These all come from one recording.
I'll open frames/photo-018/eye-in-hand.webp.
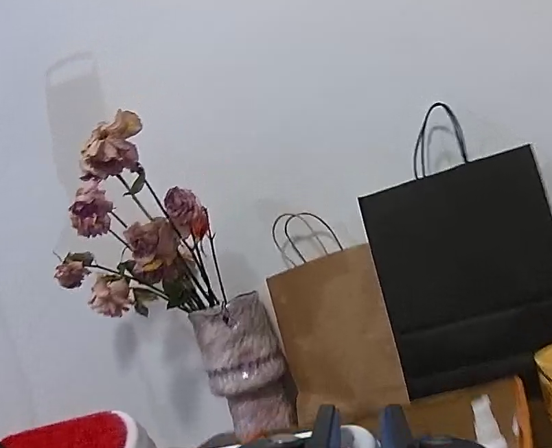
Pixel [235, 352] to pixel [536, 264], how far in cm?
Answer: around 46.9 centimetres
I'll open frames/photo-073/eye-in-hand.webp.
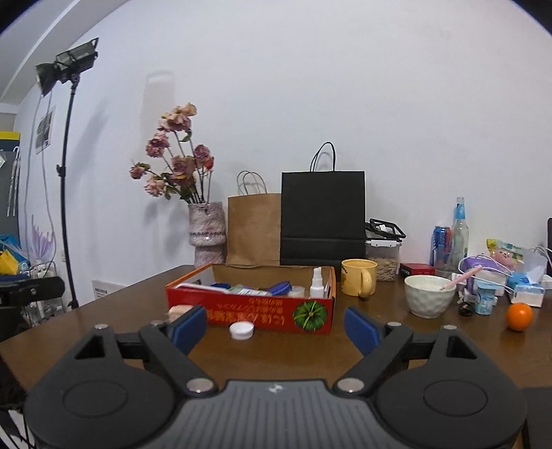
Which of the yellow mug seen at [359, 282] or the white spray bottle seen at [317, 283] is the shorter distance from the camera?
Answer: the white spray bottle
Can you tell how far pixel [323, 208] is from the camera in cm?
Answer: around 73.3 centimetres
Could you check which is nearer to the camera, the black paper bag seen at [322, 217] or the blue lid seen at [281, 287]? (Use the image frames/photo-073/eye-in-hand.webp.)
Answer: the blue lid
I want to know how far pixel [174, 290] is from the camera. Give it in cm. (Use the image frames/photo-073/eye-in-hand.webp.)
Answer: around 47.2 centimetres
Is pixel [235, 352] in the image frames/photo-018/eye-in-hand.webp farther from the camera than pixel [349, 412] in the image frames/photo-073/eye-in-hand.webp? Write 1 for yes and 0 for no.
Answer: 1
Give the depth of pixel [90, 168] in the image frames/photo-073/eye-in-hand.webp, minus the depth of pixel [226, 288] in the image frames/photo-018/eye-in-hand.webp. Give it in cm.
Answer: 19.6 centimetres
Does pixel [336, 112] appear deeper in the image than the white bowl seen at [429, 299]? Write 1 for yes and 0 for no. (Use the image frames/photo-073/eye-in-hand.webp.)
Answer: 1
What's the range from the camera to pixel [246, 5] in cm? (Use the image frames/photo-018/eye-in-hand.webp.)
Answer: around 89.6 centimetres
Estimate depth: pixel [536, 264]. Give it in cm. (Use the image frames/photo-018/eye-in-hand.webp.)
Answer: around 57.9 centimetres
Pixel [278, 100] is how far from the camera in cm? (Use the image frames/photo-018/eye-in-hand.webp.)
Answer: around 86.9 centimetres
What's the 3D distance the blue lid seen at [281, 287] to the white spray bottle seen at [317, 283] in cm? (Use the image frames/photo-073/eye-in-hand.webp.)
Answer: around 11.1 centimetres
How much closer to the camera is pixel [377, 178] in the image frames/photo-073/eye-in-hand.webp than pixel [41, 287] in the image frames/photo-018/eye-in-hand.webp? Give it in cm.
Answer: 42.8 centimetres
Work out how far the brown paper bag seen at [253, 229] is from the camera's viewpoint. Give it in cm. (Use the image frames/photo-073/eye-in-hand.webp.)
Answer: around 84.8 centimetres
